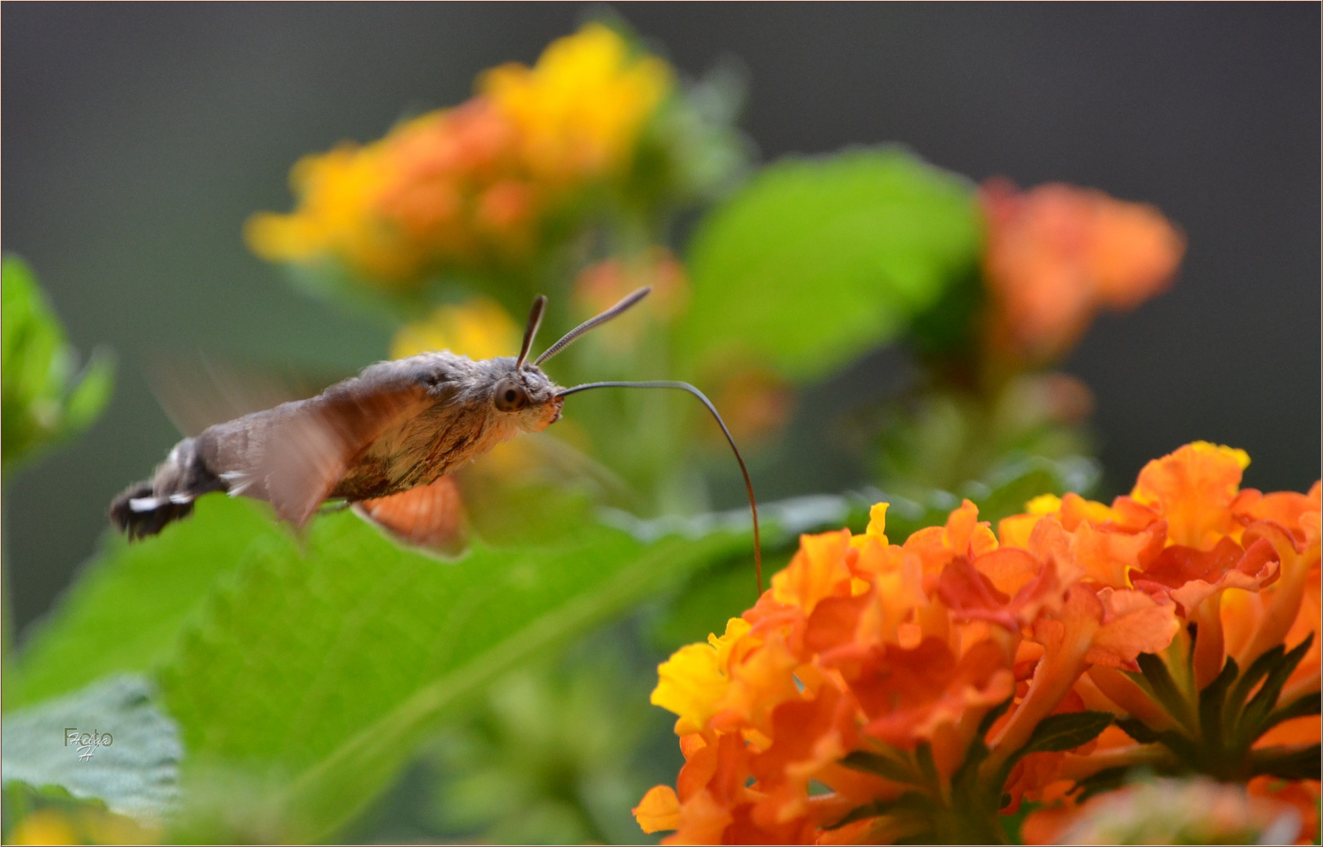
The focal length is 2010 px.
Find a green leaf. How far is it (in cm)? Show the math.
Position in the image: (826, 259)
Endpoints: (678, 331), (971, 194)
Apparent size = sqrt((971 - 678)**2 + (331 - 194)**2) = 323 px
Physical size ~ 3.1 cm
Depth = focal length * physical size / apparent size = 2010 * 3.1 / 323 = 19.3 cm
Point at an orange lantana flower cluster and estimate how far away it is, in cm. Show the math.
Position in the image: (473, 167)
Endpoints: (266, 258), (671, 76)
Apparent size = sqrt((671 - 266)**2 + (258 - 76)**2) = 444 px
Physical size ~ 4.0 cm
Depth = focal length * physical size / apparent size = 2010 * 4.0 / 444 = 18.1 cm
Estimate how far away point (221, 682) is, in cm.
13.8
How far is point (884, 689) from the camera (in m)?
0.10
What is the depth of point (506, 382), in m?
0.13
